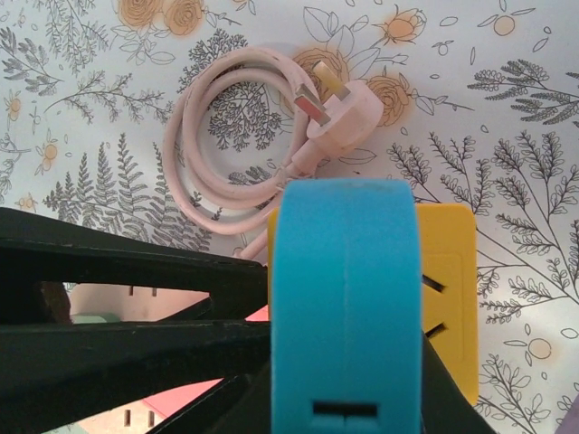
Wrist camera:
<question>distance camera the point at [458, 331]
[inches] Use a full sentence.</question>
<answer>Measured from the camera, the point at [458, 331] is 4.1 inches away.</answer>
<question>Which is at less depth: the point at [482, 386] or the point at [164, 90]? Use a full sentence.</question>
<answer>From the camera's viewpoint, the closer of the point at [482, 386] and the point at [164, 90] is the point at [482, 386].</answer>
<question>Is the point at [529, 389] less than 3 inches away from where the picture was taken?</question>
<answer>No.</answer>
